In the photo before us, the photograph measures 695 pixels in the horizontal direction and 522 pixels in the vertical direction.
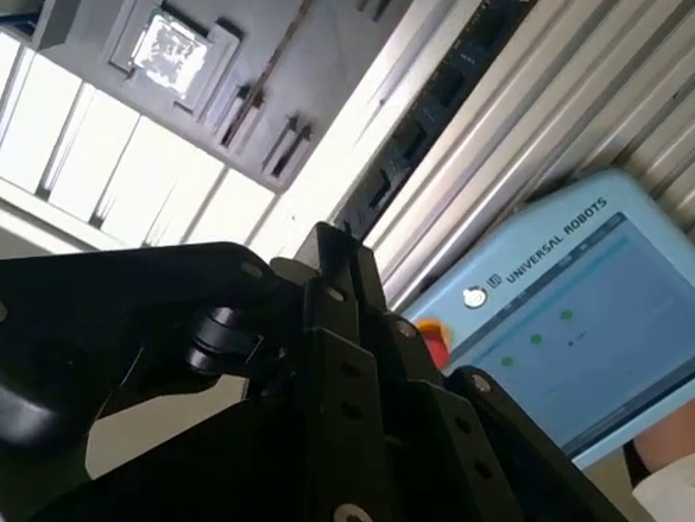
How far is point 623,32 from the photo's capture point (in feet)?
1.133

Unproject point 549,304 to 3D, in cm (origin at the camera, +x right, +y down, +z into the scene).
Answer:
(14.3, 3.2, 39.9)

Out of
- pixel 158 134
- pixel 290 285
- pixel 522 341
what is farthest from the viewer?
pixel 522 341

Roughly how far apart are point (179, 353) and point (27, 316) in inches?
1.28

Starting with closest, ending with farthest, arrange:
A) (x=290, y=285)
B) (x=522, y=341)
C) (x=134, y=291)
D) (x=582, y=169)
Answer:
1. (x=134, y=291)
2. (x=290, y=285)
3. (x=582, y=169)
4. (x=522, y=341)

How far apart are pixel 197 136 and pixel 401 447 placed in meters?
0.301

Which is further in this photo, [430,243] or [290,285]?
[430,243]

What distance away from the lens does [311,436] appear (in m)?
0.071

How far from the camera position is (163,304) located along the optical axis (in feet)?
0.298

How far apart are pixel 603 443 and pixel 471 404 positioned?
42.5cm

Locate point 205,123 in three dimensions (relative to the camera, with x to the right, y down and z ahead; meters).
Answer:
(-0.089, -0.086, 0.345)

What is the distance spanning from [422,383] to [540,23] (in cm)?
30.9

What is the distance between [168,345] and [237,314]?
0.014m

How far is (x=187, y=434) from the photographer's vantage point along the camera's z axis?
74 millimetres

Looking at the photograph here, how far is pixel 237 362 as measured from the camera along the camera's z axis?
107mm

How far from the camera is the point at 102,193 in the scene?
37.3 centimetres

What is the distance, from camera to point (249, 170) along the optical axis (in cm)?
36.4

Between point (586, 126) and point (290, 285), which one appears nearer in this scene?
point (290, 285)

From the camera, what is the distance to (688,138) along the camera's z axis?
14.89 inches

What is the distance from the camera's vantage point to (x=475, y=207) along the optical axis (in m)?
0.394

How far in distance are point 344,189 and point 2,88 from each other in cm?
22.8

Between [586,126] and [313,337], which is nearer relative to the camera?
[313,337]

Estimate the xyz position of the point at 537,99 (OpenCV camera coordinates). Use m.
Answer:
(0.121, -0.103, 0.361)
